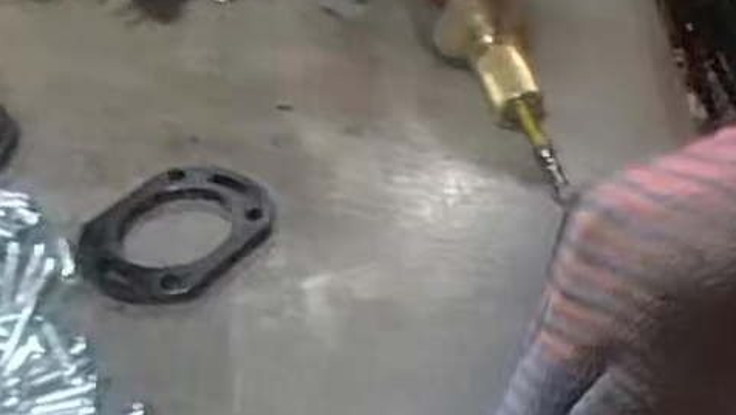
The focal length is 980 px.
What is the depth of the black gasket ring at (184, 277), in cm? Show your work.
Edges: (98, 290), (253, 179)
True span ~ 6.0 cm
Span in the image = sqrt((253 - 98)**2 + (290 - 179)**2) = 191 px
Distance from the camera = focal length * true span / span in the image = 980 * 6.0 / 191 = 30.8 cm
